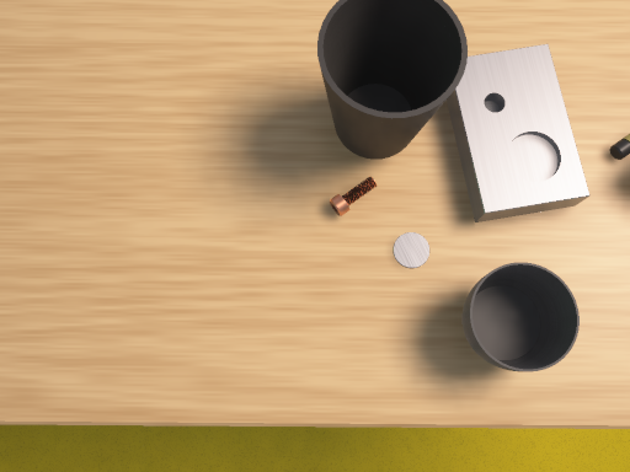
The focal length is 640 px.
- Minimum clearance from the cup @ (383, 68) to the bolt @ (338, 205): 0.013 m
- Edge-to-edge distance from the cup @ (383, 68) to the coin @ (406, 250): 0.050 m
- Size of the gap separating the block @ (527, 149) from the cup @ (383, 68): 0.019 m
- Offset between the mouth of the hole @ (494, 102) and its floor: 0.011 m
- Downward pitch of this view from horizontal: 77°
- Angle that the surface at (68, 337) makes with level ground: 0°
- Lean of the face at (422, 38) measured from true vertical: 7°
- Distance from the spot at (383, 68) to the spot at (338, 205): 0.091 m
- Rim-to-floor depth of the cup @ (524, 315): 0.040 m
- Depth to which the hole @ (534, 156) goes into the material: 0.005 m
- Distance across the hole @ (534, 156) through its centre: 0.032 m
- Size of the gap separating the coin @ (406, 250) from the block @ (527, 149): 0.033 m
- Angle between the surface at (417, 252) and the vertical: 90°
